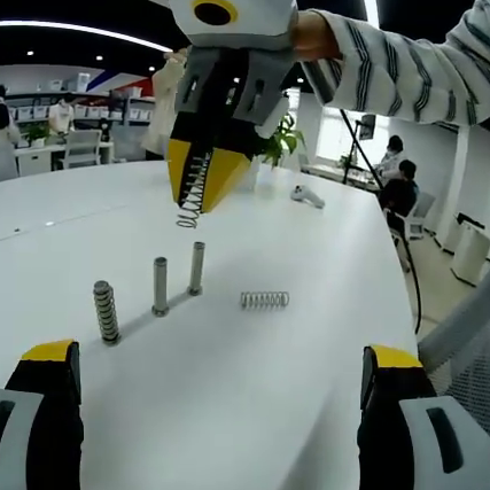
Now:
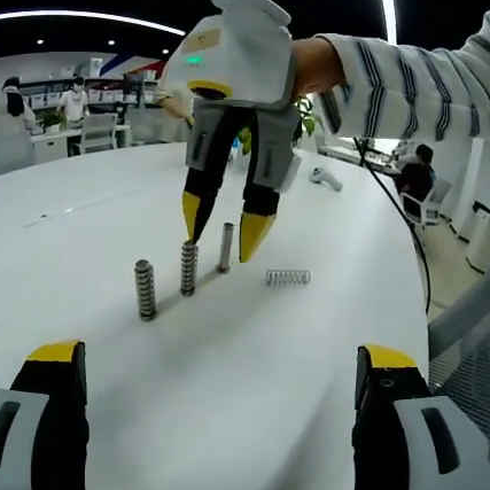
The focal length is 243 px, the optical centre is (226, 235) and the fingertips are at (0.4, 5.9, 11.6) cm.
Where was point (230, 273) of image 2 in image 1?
[202, 295]
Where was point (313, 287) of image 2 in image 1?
[293, 307]
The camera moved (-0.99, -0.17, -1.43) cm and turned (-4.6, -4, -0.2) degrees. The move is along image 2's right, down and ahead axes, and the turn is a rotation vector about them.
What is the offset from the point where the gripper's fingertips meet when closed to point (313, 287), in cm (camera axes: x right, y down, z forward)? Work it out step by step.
Same point in image 1: (293, 307)
Lens distortion: small
With the camera's turn undone = (293, 307) rotated by (4.6, 4, 0.2) degrees = (310, 288)
Shift in x = 310 - 313 = -3 px, too small to triangulate
Depth by eye ≈ 27.1 cm
Right of the camera ≈ 10.3 cm
Down from the camera ≈ 6.2 cm
From the fingertips = (right, down, depth) - fingertips = (10.3, 6.2, 27.1) - (0.4, 5.9, 11.6) = (9.9, 0.3, 15.5) cm
Would the fingertips close on that exact spot? no
